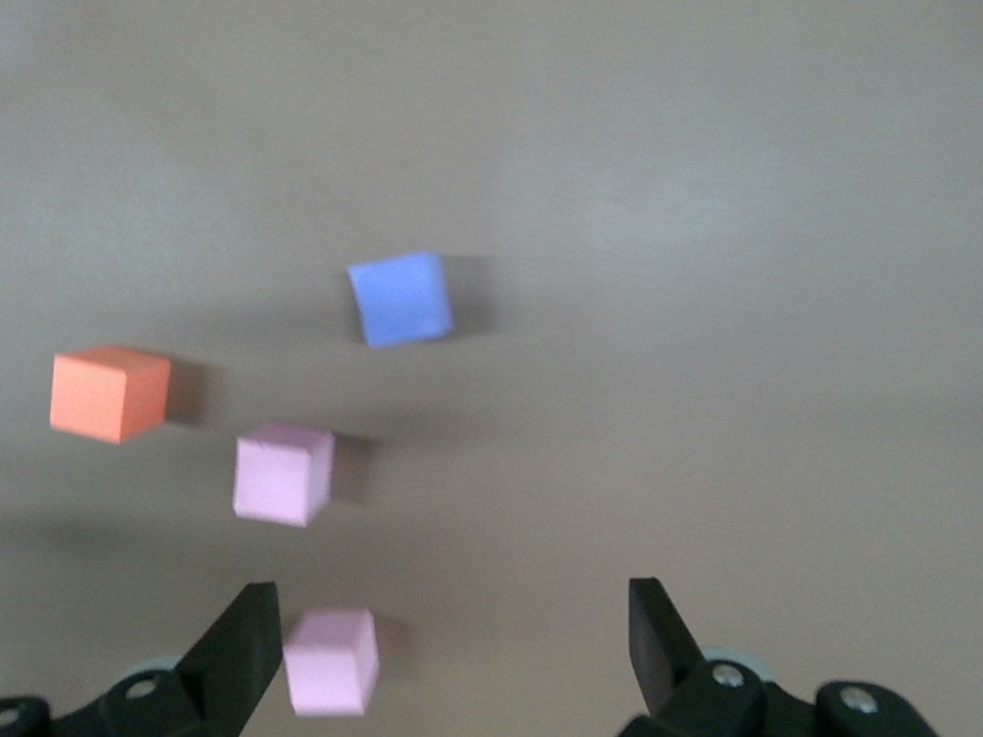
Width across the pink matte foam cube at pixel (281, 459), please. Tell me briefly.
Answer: Just about 7 cm.
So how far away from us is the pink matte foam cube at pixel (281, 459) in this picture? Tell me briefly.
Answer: The camera is 47 cm from the pink matte foam cube at pixel (281, 459).
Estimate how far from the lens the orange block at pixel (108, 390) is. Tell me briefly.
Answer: The depth is 47 cm.
